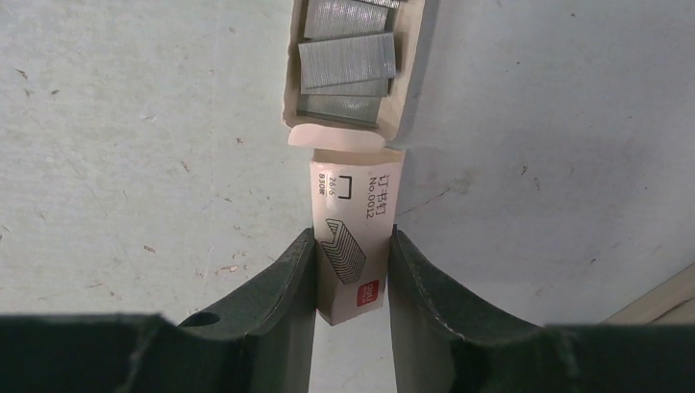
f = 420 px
Q1. Which one is more in the foreground, point column 110, row 103 or point column 391, row 390?
A1. point column 110, row 103

Q2. Which one is more in the foreground, point column 546, row 163 or point column 359, row 62?
A2. point column 359, row 62

Q3. What's the z-distance of point column 687, row 10 from the camera (centimetres)?
A3. 13.1cm

